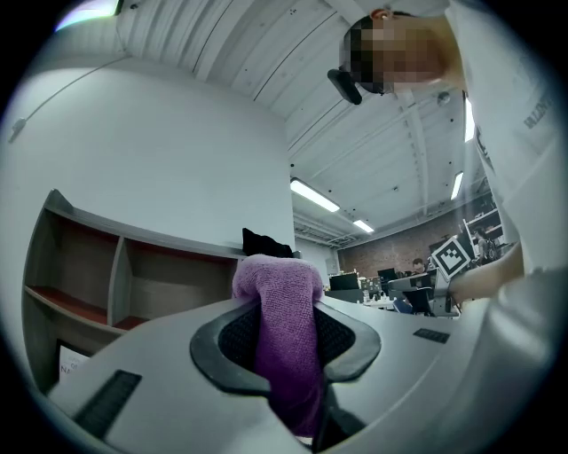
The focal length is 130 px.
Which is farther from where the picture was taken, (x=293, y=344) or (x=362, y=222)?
(x=362, y=222)

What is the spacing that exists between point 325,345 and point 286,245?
0.507 metres

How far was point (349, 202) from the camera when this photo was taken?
3.014 meters

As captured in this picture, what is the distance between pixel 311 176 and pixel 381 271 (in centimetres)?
404.3

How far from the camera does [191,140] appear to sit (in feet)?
1.750

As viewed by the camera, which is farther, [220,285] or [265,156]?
[265,156]

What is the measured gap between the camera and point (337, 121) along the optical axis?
53.24 inches

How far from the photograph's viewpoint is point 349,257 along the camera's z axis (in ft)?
17.329

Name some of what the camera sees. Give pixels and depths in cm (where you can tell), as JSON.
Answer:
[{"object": "shelf", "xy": [90, 285]}, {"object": "cloth", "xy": [282, 341], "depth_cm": 7.7}]

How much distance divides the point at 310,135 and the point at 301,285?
195.2cm

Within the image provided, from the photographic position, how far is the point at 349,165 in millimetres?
1999

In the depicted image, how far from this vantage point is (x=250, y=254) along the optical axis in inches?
18.01

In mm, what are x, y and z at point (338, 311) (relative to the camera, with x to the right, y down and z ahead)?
(35, 55, 74)

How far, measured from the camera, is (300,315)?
83mm

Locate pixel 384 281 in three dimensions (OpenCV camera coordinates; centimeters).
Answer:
(314.9, 170.4, 342.0)

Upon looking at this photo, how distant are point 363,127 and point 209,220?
2.060 metres

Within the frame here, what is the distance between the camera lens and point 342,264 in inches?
213.58

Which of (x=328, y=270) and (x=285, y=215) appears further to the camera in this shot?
(x=328, y=270)
